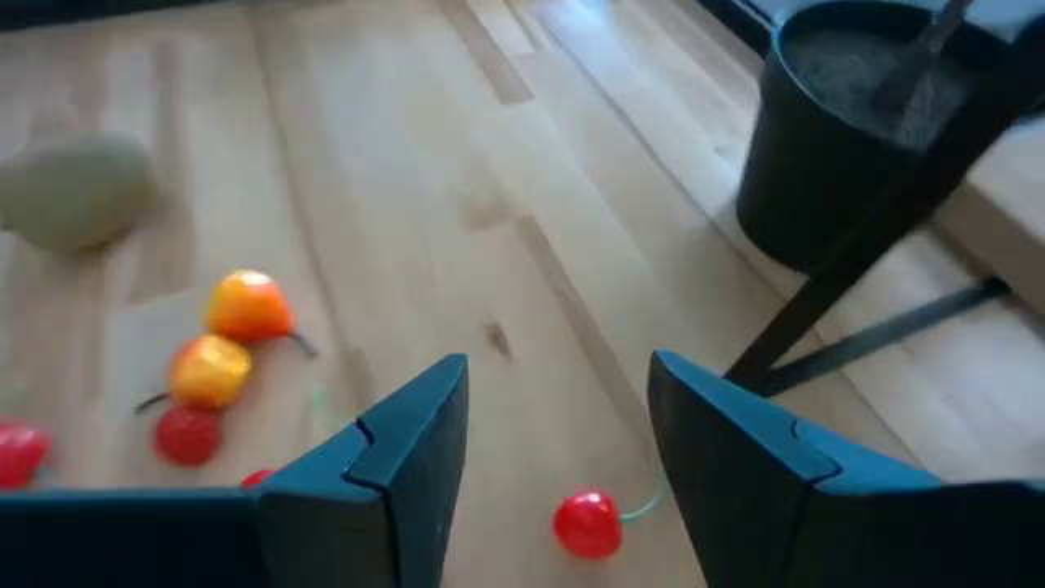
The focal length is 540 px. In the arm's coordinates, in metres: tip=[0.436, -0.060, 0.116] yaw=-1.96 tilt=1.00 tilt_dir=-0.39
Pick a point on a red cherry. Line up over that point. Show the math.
Red cherry: pixel (585, 523)
Where the gripper would land: (550, 520)
Offset right in the image ≈ 0.013 m
Offset up in the image ≈ -0.002 m
Image right, in the arm's axes = (cos(yaw), sin(yaw)) = (cos(-1.96), sin(-1.96)) = (-0.379, -0.925)
Image up, in the arm's axes = (-sin(yaw), cos(yaw)) = (0.925, -0.379)
Move = offset right × image right + offset up × image up = 0.013 × (-0.379, -0.925) + (-0.002) × (0.925, -0.379) = (-0.007, -0.011) m
Target = tip + move = (0.436, -0.060) + (-0.007, -0.011) = (0.429, -0.071) m
Length of the move = √((-0.007)² + (-0.011)²) = 0.013 m
Lined up already (within 0.02 m)? 0.013 < 0.02, so yes
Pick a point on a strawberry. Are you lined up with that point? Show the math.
Strawberry: pixel (186, 441)
Where the gripper would land: (550, 520)
Offset right in the image ≈ -0.142 m
Offset up in the image ≈ 0.028 m
Image right, in the arm's axes = (cos(yaw), sin(yaw)) = (cos(-1.96), sin(-1.96)) = (-0.379, -0.925)
Image up, in the arm's axes = (-sin(yaw), cos(yaw)) = (0.925, -0.379)
Move = offset right × image right + offset up × image up = -0.142 × (-0.379, -0.925) + 0.028 × (0.925, -0.379) = (0.080, 0.121) m
Target = tip + move = (0.436, -0.060) + (0.080, 0.121) = (0.516, 0.061) m
Length of the move = √(0.080² + 0.121²) = 0.145 m
Lined up (within 0.02 m)? 0.145 ≥ 0.02, so no
